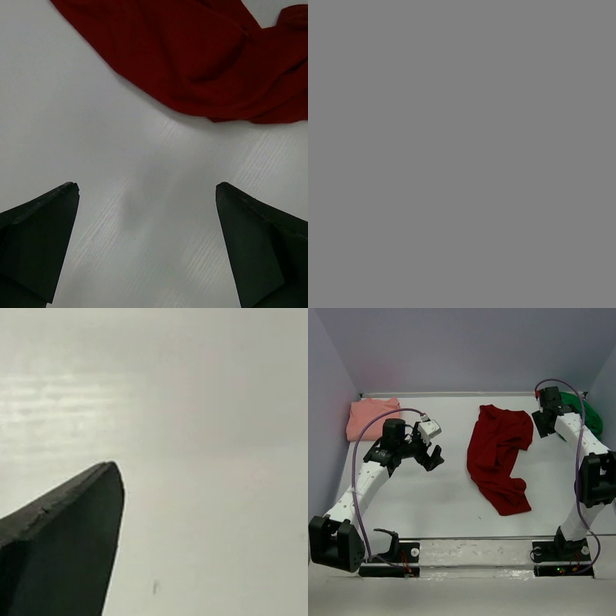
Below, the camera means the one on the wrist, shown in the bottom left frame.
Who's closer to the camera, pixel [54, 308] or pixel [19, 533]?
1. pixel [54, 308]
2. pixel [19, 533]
2
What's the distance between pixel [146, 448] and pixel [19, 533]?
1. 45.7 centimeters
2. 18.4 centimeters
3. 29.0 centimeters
2
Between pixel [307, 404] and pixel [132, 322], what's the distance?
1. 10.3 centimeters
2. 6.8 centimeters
1
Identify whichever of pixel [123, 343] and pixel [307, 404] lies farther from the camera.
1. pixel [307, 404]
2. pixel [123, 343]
1
